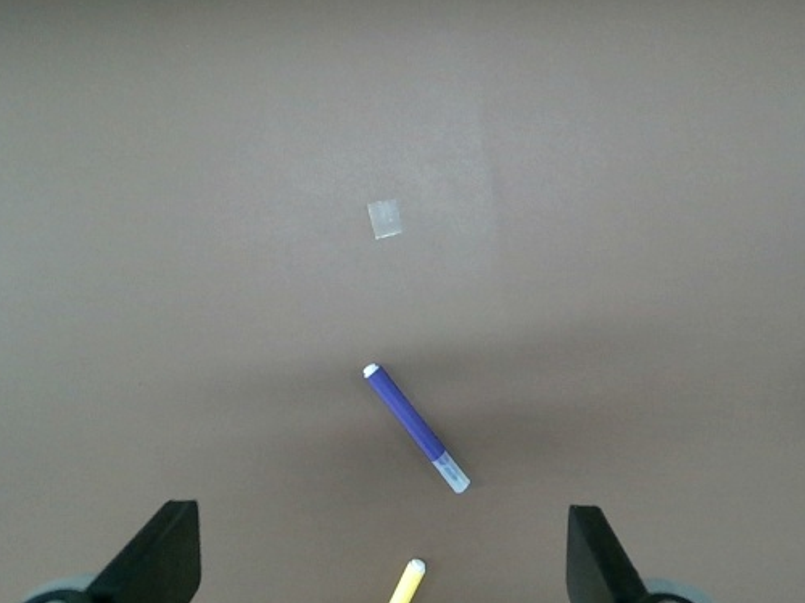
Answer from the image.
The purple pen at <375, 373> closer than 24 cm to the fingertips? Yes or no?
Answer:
no
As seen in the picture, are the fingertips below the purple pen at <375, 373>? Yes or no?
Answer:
yes
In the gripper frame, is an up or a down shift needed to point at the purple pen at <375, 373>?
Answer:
down
